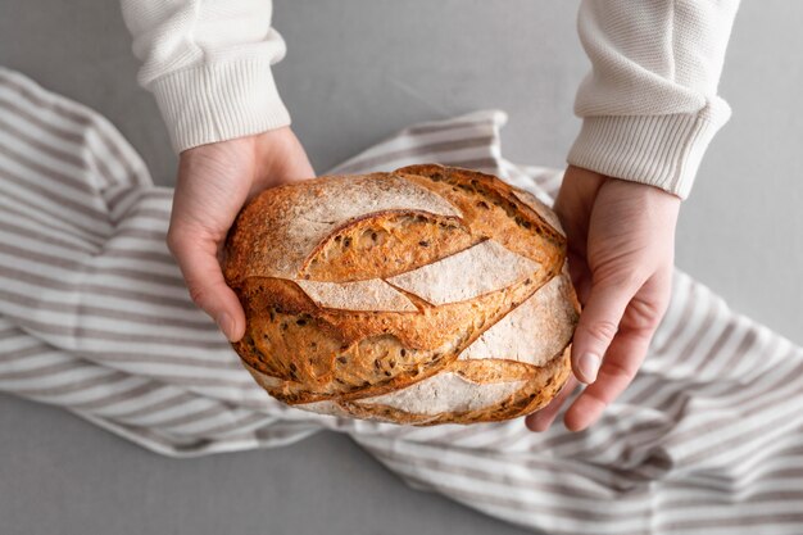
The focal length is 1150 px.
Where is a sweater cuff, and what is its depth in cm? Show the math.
Position in the image: (649, 146)
Opposite edges: (568, 154), (726, 121)
Span in the image = √((726 - 568)² + (154 - 121)²) = 161 px
Physical span ≈ 9.6 cm
Distance from the camera = focal length · physical span / span in the image = 1150 · 9.6 / 161 = 68.6 cm
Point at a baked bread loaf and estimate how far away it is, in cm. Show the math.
Position in the image: (403, 295)
Opposite edges: (226, 277), (577, 313)
Span in the image = √((577 - 226)² + (313 - 277)²) = 353 px
Physical span ≈ 19.7 cm
Distance from the camera = focal length · physical span / span in the image = 1150 · 19.7 / 353 = 64.2 cm
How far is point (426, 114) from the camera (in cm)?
89.9
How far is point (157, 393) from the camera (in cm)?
84.6
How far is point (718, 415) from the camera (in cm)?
86.0
